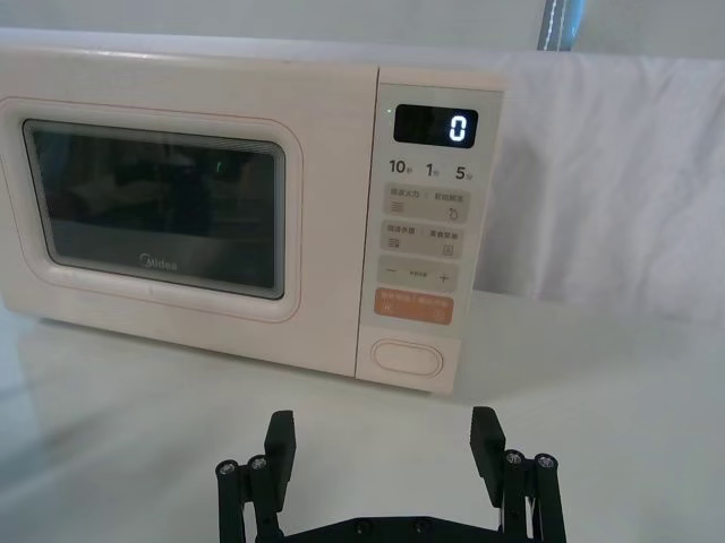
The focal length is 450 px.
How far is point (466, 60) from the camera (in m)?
0.574
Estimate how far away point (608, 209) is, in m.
0.595
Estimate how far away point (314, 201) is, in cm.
32.4
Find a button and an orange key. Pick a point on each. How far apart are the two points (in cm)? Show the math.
Button: pixel (407, 358), depth ~ 35.4 cm
Orange key: pixel (414, 307), depth ~ 33.6 cm
Gap in the image plane ~ 4.2 cm
Depth gap = 35.4 - 33.6 = 1.8 cm
Distance = sqrt(gap in the image plane**2 + depth gap**2) = sqrt(4.2**2 + 1.8**2) = 4.6 cm
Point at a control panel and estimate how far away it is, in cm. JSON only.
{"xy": [425, 226], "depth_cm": 31.2}
